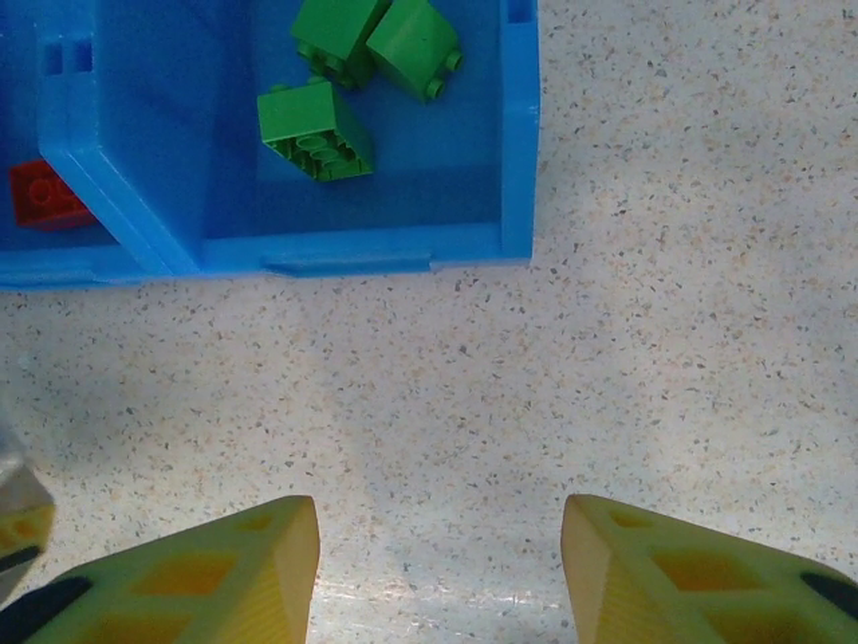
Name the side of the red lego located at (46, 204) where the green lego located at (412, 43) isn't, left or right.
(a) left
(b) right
a
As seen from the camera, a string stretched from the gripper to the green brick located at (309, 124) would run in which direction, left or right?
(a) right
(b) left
b
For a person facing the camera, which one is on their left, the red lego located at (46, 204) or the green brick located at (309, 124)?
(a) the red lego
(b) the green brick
b
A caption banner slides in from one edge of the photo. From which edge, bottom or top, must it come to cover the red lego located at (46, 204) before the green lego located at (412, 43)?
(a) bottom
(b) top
a
